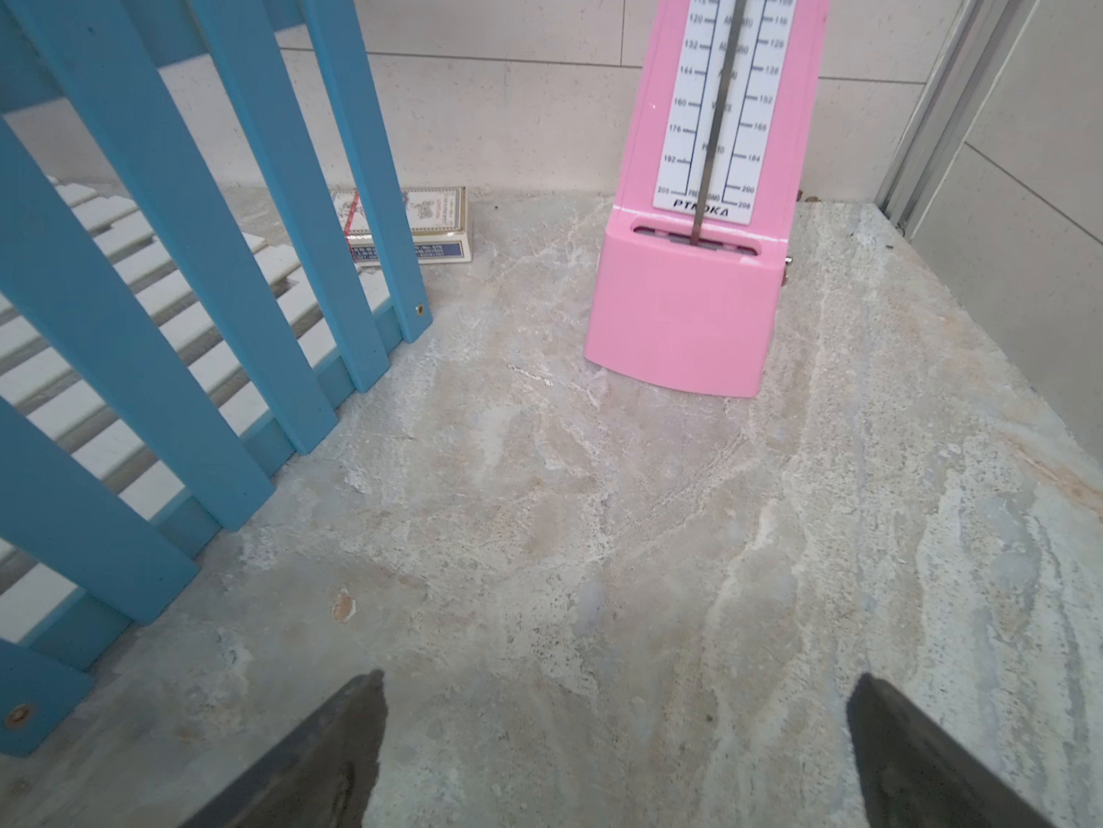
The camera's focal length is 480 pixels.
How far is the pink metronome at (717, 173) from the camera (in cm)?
19.4
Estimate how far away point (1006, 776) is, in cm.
14.9
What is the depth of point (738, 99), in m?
0.180
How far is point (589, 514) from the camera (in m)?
0.198
